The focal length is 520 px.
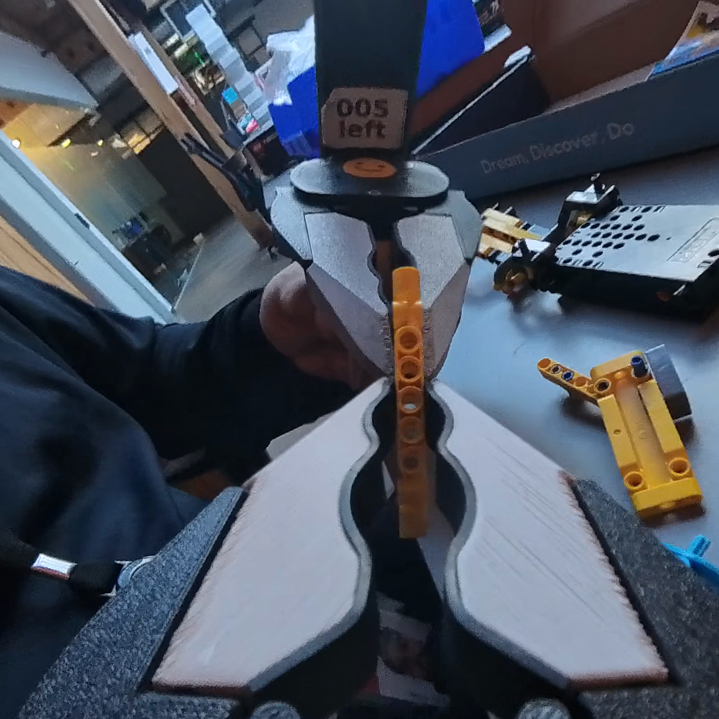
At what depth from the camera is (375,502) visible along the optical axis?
0.106 meters

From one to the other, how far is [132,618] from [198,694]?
0.054 feet

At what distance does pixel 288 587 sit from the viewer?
0.239ft

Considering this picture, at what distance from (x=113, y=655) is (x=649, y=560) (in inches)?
3.04

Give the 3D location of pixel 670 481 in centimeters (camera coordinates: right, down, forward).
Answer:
(11.7, 4.5, 17.7)

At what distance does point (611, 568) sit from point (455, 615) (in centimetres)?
2.6

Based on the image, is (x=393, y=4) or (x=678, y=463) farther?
(x=393, y=4)

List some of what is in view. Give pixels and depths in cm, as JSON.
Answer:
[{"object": "yellow beam", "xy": [410, 407], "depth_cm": 13.4}, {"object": "metal clasp", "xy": [51, 567], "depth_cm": 24.5}]

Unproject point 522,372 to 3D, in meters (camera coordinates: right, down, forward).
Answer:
(0.095, 0.009, 0.291)

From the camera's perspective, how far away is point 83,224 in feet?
15.322

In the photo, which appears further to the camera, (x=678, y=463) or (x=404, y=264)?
(x=404, y=264)

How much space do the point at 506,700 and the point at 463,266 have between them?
0.538 feet

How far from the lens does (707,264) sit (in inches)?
9.07

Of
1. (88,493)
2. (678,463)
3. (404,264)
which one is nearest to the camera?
(678,463)

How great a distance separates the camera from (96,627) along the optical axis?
69 mm

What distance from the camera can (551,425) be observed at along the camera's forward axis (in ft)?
0.801

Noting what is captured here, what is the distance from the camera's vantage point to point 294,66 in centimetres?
76.1

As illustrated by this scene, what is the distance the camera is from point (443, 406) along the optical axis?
0.394ft
